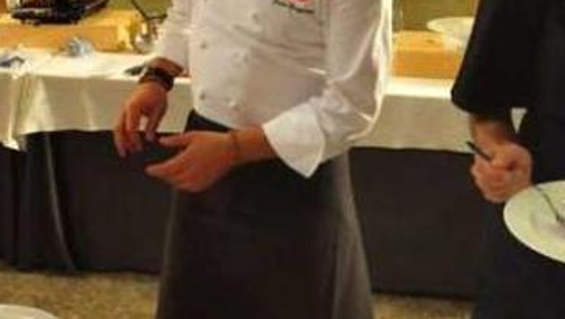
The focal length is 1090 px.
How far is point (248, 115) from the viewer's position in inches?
75.1

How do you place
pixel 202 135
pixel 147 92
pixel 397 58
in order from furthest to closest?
pixel 397 58 > pixel 147 92 > pixel 202 135

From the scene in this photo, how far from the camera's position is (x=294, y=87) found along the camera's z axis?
188 centimetres

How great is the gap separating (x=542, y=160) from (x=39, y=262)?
2.21 metres

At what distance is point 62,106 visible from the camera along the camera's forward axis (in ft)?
11.1

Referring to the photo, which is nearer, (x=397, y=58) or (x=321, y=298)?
(x=321, y=298)

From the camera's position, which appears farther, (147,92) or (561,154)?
(147,92)

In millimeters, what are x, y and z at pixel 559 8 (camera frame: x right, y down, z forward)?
(405, -223, 1685)

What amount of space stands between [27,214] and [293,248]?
71.2 inches

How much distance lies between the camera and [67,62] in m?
3.49

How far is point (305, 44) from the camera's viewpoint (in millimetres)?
1857

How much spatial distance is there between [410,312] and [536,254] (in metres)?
1.71

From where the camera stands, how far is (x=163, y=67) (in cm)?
212

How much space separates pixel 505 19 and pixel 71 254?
2.19 meters

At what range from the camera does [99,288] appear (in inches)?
137

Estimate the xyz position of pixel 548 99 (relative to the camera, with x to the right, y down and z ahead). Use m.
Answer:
(0.40, -0.09, 1.72)

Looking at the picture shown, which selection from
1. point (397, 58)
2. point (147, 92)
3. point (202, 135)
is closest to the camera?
point (202, 135)

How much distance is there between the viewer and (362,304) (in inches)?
80.6

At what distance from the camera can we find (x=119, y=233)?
356 centimetres

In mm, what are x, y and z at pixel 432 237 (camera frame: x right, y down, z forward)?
(450, 237, 3433)

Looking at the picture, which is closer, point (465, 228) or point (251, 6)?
point (251, 6)

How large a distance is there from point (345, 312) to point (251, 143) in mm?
409

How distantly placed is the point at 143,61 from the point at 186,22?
1.42 metres
